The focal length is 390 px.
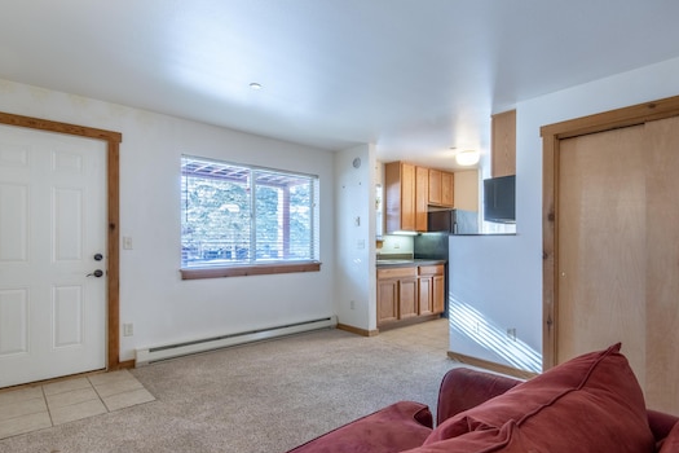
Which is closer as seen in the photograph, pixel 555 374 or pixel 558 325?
pixel 555 374

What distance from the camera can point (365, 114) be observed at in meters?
3.72

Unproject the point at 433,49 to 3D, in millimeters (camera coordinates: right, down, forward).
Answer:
(594, -1107, 2493)

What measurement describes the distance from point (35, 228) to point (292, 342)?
103 inches

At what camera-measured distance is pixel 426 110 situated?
3.60 meters

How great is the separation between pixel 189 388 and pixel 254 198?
7.11 feet

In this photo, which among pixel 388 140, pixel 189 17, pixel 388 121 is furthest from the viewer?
pixel 388 140

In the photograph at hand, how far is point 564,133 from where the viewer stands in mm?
3088

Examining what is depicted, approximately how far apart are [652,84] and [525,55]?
93 centimetres

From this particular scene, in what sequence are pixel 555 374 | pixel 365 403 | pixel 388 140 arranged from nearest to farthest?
pixel 555 374 → pixel 365 403 → pixel 388 140

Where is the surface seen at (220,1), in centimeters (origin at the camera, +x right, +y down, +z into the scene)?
(-60, -113, 202)

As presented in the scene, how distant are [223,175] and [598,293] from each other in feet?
11.9

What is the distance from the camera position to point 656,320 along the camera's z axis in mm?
2564

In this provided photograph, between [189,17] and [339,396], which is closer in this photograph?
[189,17]

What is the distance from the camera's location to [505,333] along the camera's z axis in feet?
11.3

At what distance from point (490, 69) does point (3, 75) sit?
3.56 meters

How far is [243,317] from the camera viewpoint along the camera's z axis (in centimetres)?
429

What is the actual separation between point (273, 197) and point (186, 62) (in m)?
2.13

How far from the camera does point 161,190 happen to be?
3.76m

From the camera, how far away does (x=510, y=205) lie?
350 centimetres

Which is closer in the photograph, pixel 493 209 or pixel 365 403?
pixel 365 403

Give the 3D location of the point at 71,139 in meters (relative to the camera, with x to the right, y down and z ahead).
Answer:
(-2.26, -0.73, 3.31)

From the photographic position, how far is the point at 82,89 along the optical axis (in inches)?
126
